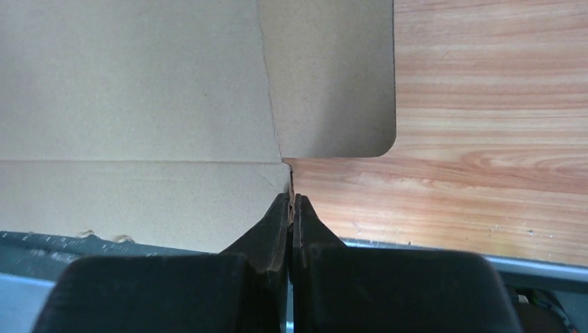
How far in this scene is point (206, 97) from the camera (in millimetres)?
167

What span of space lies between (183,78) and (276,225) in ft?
0.36

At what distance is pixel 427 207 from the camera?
0.19 m

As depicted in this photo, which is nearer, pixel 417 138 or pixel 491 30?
pixel 491 30

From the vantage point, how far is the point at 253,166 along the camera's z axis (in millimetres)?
184

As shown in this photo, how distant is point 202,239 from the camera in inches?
8.71

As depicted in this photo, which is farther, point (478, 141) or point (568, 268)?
point (568, 268)

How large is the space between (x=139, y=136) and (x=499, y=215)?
23.2 cm

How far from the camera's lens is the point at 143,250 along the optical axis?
24.3 cm

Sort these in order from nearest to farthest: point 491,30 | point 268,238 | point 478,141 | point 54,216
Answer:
point 268,238, point 491,30, point 478,141, point 54,216

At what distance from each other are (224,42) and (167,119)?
0.06m

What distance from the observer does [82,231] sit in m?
0.24

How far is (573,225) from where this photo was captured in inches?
7.01

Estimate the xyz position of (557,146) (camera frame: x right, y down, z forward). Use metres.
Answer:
(0.139, -0.010, 0.154)

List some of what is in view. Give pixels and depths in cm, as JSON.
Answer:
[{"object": "panel", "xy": [138, 118], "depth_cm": 18.3}]

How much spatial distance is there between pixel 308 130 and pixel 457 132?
0.08 metres

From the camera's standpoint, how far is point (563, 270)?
0.654 feet

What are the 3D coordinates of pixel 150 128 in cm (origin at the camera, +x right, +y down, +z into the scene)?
(-8.8, -2.2, 18.5)
